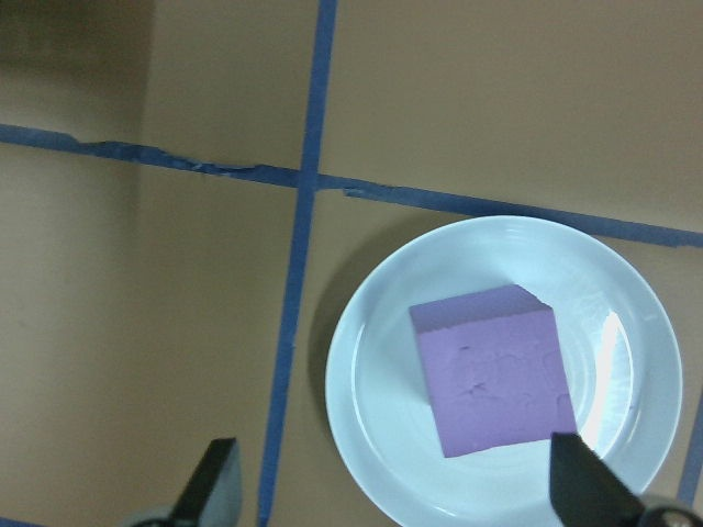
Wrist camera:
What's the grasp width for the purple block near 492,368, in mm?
It measures about 62 mm.
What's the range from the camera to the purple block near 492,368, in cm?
The depth is 23.3 cm.
